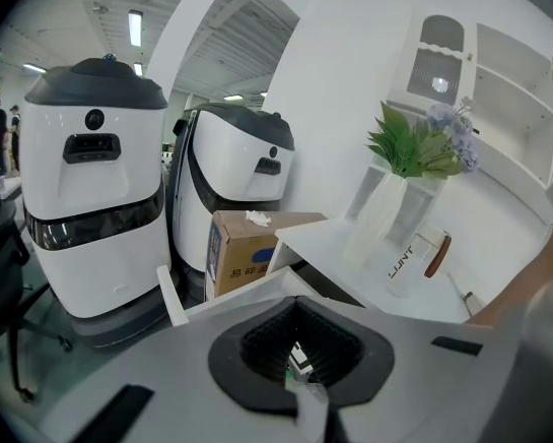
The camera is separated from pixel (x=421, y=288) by 29.0 centimeters.
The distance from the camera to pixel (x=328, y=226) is 48.2 centimeters.
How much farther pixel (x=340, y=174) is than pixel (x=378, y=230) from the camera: 53.3 centimeters.
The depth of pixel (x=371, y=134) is 27.7 centimeters.
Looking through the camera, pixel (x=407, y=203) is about 50.3 centimeters away.
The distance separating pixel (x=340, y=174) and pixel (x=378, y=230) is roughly 62.4 centimeters.
